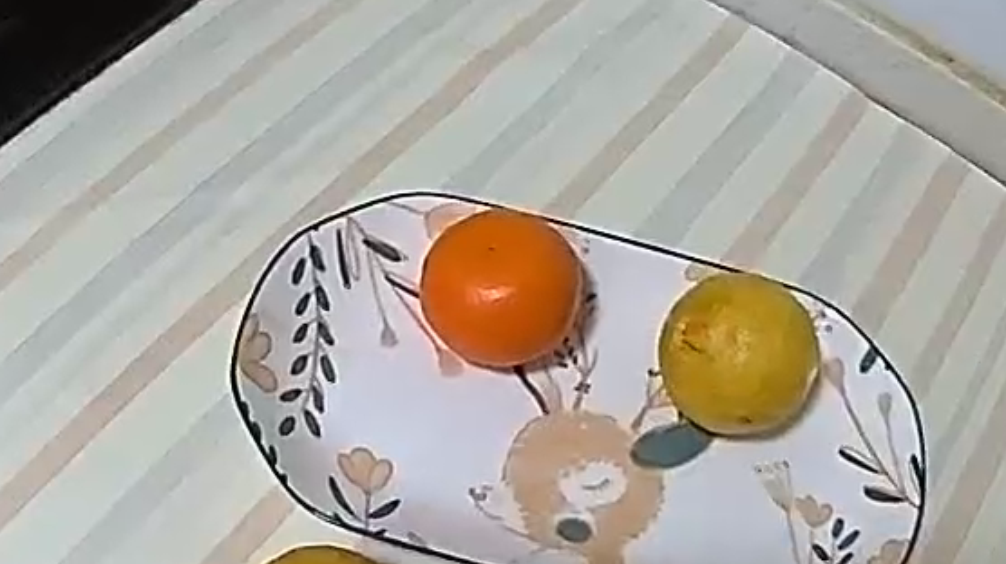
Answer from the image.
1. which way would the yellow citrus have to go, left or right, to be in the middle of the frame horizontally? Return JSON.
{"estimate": "left"}
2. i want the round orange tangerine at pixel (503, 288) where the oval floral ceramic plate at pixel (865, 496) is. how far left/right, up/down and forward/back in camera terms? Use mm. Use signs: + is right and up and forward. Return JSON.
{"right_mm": 149, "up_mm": -82, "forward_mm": 11}
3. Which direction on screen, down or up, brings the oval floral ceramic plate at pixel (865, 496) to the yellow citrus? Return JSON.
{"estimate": "up"}
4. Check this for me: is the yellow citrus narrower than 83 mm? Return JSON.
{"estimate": true}
